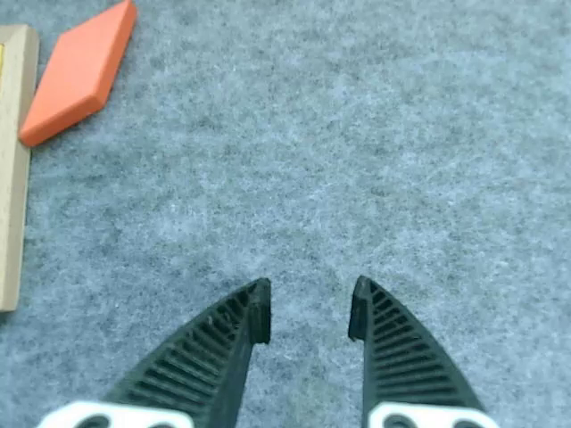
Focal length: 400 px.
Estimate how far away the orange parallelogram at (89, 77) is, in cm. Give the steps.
Real size ≈ 2.7 cm
Edge pixels: (49, 61), (112, 86)
Size in pixels = sqrt((112 - 49)^2 + (86 - 61)^2) = 68 px
Depth = focal length * real size / size in pixels = 400 * 2.7 / 68 = 15.9 cm
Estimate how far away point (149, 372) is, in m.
0.091
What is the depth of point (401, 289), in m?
0.145
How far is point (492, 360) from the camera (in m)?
0.137
